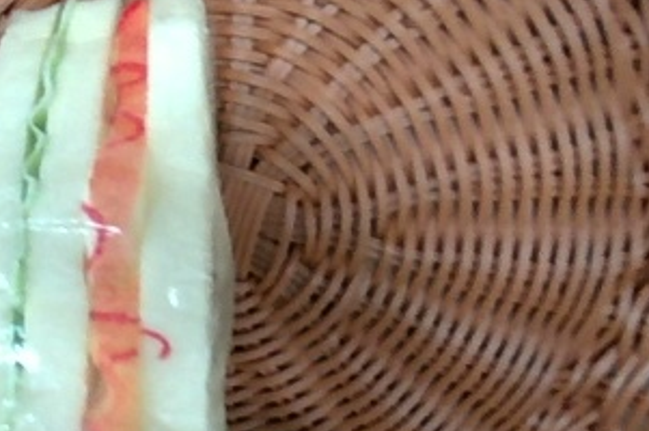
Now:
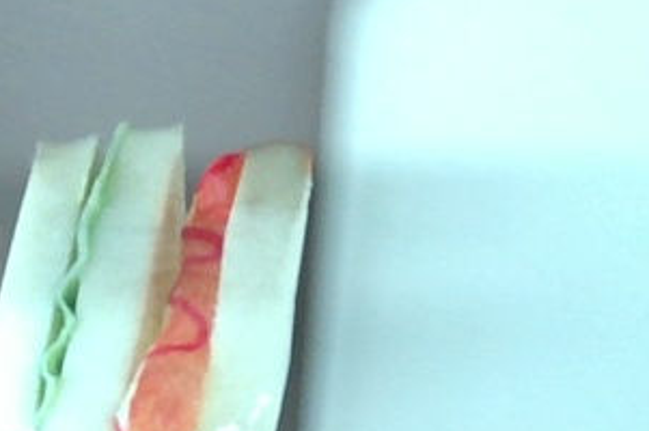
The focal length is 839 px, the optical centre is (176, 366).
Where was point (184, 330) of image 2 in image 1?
moved
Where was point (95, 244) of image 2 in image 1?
moved
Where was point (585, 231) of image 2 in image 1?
out of view
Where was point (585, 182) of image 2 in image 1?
out of view
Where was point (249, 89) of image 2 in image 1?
out of view
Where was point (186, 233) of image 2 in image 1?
moved
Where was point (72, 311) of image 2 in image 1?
moved
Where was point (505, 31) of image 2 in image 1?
out of view
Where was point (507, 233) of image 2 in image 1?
out of view
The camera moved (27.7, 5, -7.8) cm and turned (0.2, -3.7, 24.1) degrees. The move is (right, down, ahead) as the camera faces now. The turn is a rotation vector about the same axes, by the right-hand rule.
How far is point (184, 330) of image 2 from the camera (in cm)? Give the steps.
In image 1: it moved, so can't triangulate
Depth by eye ≈ 14.6 cm
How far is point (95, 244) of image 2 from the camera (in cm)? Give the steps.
In image 1: it moved, so can't triangulate
Depth by eye ≈ 15.1 cm
